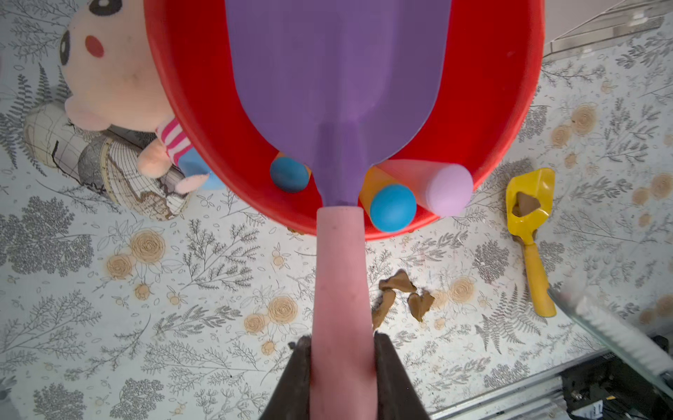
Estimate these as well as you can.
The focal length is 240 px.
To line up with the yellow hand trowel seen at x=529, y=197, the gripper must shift right.
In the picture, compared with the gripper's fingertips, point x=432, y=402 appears lower.
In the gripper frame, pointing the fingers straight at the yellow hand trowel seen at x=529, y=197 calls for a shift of 26.6 cm right and 4.7 cm down.
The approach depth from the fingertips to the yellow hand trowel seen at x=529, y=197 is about 24.3 cm.
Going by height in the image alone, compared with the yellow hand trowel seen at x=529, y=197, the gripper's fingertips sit lower.
